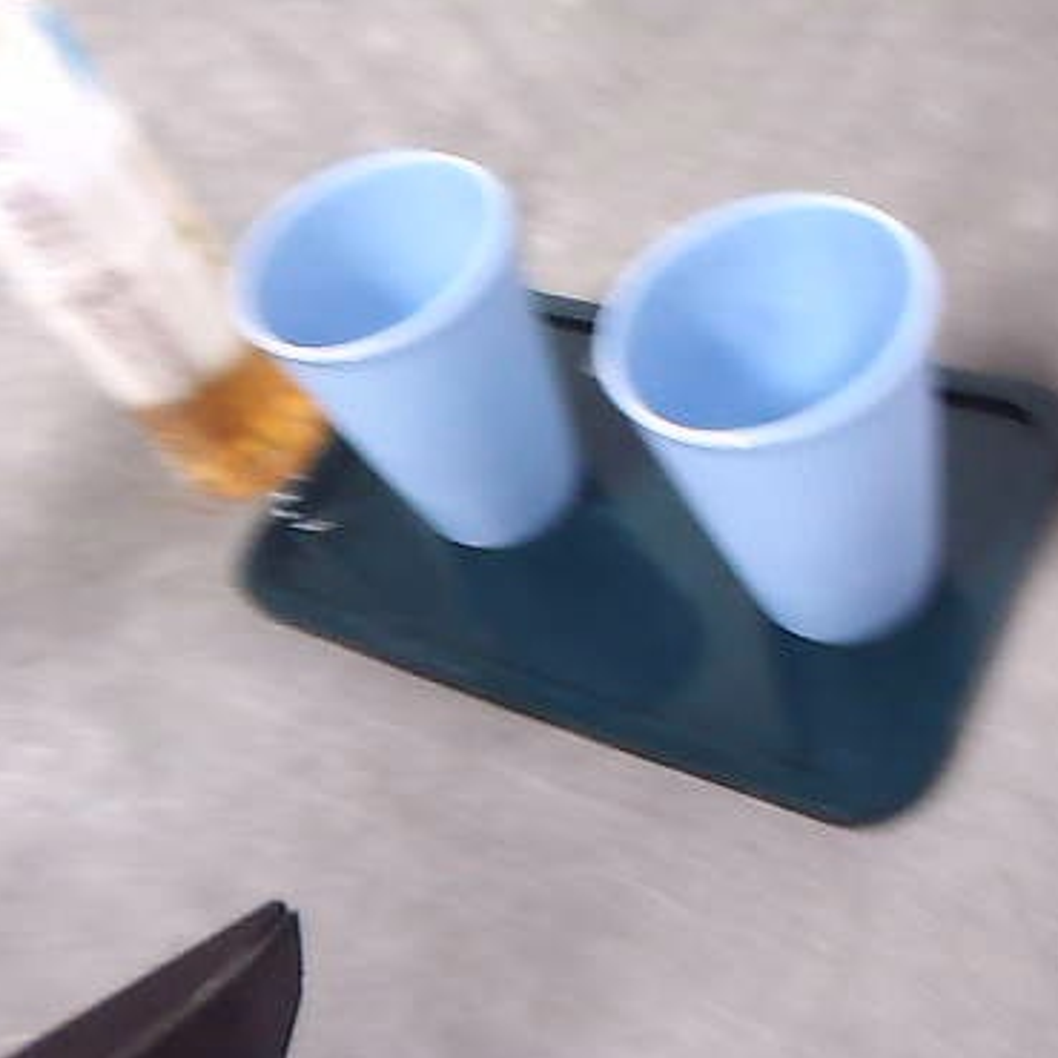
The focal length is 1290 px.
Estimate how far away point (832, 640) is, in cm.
38.7
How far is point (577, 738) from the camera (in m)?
0.40
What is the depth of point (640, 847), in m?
0.37
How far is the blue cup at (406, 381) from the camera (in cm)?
40.4
